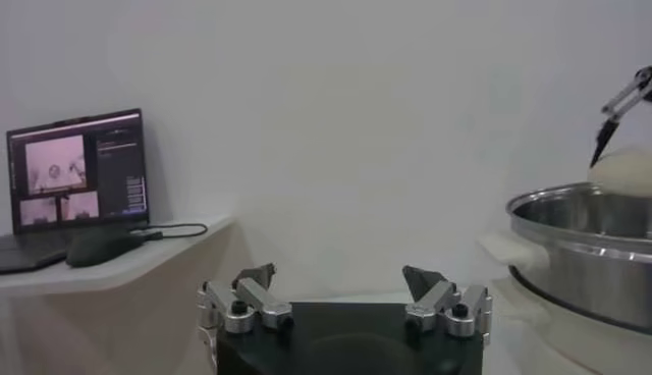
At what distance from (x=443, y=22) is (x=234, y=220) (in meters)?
0.578

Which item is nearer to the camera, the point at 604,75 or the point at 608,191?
the point at 608,191

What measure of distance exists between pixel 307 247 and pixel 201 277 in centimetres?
26.2

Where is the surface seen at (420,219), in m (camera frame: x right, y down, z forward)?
(0.187, 0.062, 0.677)

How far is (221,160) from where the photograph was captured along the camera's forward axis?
721mm

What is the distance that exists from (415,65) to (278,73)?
0.271 m

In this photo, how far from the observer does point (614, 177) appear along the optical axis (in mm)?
377

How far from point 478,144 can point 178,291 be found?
28.64 inches

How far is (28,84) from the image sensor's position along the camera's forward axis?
0.772m

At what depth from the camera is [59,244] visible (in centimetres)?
57.8

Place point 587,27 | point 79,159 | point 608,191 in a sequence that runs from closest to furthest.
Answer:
point 608,191
point 587,27
point 79,159

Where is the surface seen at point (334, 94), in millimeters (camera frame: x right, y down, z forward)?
(14, -189, 672)

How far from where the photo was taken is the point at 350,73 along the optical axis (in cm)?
66.2

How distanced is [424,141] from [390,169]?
0.085 meters

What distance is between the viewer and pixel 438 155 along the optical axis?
0.656 metres

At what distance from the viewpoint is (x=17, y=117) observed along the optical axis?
78.6 cm

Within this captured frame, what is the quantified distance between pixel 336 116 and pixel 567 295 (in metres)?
0.487

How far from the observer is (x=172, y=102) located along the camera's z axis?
2.372ft

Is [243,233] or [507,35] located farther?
[243,233]

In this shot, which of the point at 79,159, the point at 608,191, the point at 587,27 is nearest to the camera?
the point at 608,191

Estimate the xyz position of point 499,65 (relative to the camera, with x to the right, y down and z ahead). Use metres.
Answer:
(0.321, -0.229, 0.620)

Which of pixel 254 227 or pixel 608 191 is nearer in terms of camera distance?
pixel 608 191

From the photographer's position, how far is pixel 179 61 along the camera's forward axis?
2.331ft
